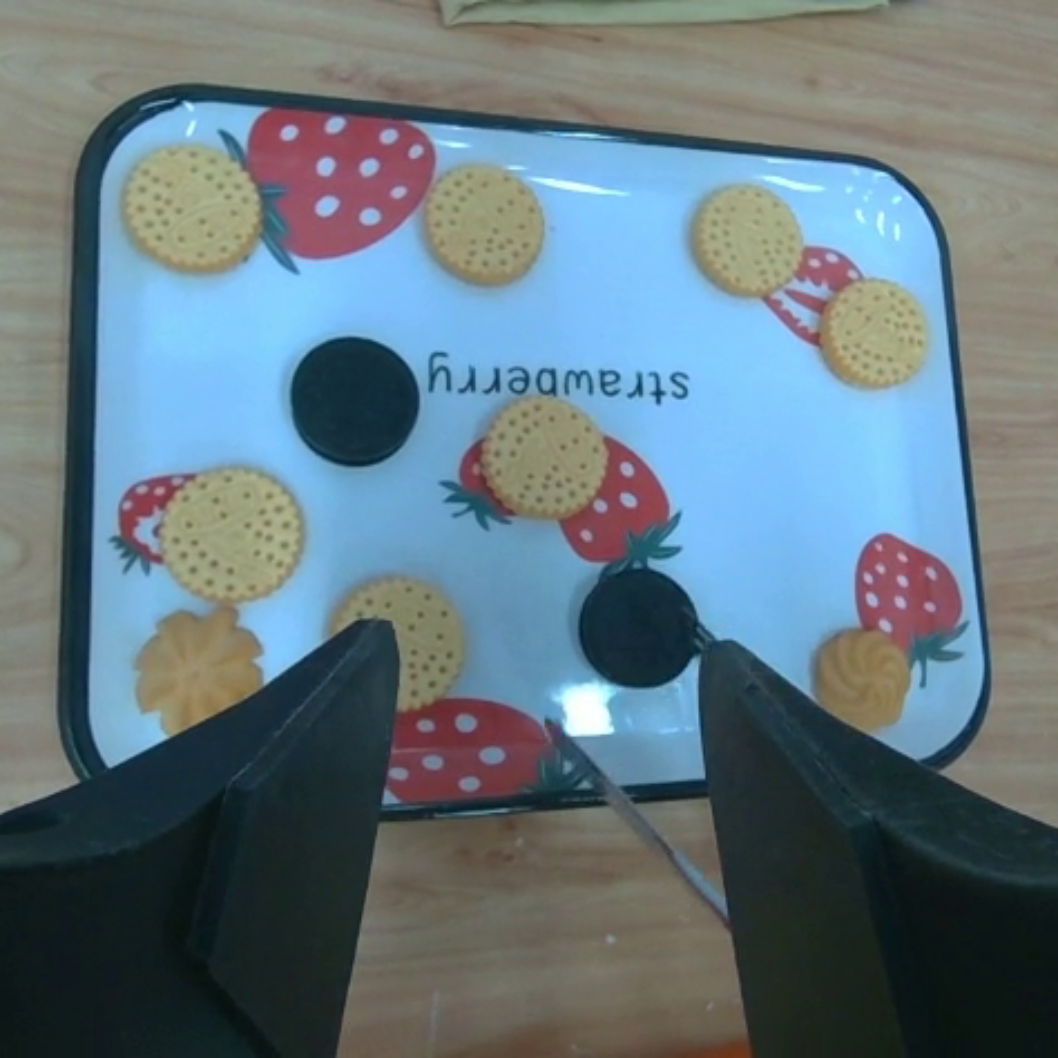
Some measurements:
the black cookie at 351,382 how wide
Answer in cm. 4.6 cm
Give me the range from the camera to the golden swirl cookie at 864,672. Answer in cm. 38.4 cm
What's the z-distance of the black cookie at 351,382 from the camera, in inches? 14.0 in
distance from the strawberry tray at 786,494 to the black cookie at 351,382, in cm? 18.2 cm
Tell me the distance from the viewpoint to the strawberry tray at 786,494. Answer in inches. 15.8 in
